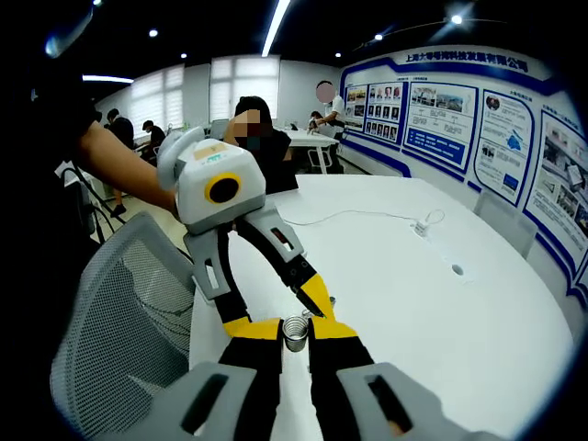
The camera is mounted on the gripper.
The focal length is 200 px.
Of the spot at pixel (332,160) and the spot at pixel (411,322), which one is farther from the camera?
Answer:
The spot at pixel (332,160).
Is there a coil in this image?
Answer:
Yes.
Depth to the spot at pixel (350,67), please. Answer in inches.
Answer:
Approx. 122.5 in.
